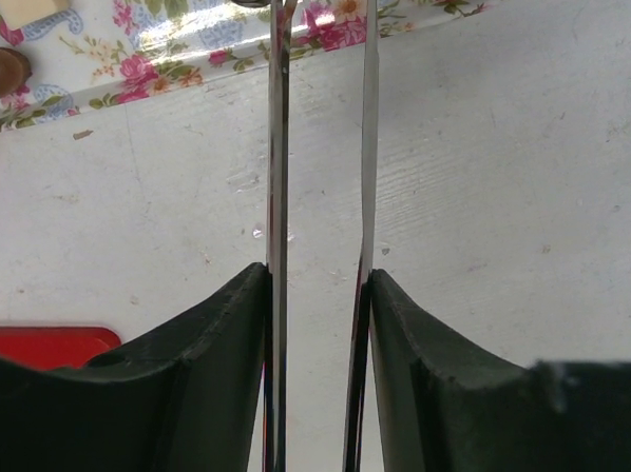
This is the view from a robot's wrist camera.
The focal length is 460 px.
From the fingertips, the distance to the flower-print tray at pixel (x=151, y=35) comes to 16.3 cm.
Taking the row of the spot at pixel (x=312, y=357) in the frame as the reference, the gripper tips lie above it.
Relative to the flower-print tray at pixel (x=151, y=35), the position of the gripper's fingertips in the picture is lower.
